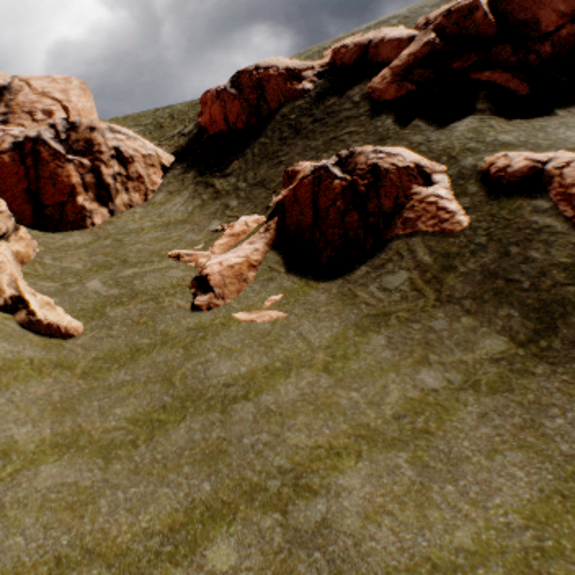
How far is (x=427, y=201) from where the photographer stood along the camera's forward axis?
18.6 m

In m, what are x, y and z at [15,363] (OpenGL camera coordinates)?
(-7.97, -2.20, -14.75)

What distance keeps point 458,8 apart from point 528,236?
1335 cm

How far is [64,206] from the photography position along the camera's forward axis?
81.1ft

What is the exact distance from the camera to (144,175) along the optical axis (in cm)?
2810

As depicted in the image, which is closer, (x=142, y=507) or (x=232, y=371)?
(x=142, y=507)

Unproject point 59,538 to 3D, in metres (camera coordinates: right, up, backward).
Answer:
(-4.58, -4.93, -10.64)

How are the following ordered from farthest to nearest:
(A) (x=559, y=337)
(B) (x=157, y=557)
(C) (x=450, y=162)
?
(C) (x=450, y=162) > (A) (x=559, y=337) > (B) (x=157, y=557)

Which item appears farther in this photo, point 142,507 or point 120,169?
point 120,169

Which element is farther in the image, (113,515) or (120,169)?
(120,169)

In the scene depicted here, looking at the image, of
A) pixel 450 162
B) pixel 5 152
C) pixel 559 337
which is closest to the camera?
pixel 559 337

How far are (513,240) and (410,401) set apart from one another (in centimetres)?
630

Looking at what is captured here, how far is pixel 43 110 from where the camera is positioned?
53.7 metres

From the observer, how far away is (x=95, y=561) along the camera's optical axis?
10.3m

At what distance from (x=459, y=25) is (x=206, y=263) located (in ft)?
53.3

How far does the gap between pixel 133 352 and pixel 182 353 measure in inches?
62.4

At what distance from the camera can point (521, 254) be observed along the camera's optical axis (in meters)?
16.1

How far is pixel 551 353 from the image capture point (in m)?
13.9

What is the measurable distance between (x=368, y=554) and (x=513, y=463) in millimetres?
3723

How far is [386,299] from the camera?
16708mm

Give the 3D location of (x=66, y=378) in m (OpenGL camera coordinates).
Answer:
(-6.41, -2.57, -14.80)

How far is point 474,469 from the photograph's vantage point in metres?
11.8

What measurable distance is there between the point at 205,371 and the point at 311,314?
153 inches
